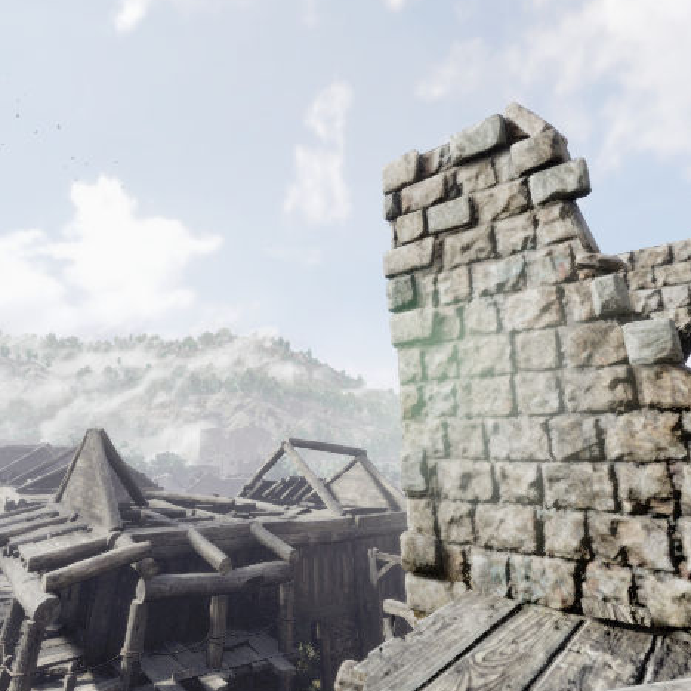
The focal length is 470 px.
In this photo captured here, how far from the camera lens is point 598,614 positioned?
4241 mm

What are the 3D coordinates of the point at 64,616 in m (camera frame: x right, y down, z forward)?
(-9.21, 8.81, 15.02)

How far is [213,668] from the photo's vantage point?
12.5 m

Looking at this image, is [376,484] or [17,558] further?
[376,484]

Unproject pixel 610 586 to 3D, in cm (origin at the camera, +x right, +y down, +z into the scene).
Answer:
(215, 197, 428)

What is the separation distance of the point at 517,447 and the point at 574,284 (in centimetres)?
165

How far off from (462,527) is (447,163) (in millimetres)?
4069

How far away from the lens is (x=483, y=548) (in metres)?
4.89

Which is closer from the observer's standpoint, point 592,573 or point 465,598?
point 592,573

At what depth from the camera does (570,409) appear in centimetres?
462

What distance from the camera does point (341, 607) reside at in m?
18.3

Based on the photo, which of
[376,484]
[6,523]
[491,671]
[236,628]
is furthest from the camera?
[376,484]

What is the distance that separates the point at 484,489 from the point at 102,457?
15.5 meters

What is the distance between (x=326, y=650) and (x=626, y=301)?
17483 millimetres

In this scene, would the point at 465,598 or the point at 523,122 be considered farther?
the point at 523,122

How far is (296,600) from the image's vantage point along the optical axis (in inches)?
674

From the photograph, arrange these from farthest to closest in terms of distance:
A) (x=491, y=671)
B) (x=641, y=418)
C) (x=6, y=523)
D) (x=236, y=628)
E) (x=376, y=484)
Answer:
(x=376, y=484) → (x=6, y=523) → (x=236, y=628) → (x=641, y=418) → (x=491, y=671)

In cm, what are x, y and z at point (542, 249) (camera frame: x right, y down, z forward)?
(195, -98, 496)

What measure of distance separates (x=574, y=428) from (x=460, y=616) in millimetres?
1914

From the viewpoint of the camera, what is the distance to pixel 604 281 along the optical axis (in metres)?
4.54

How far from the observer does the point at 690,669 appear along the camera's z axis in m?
3.48

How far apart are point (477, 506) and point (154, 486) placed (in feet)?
99.4

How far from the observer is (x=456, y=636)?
12.4ft
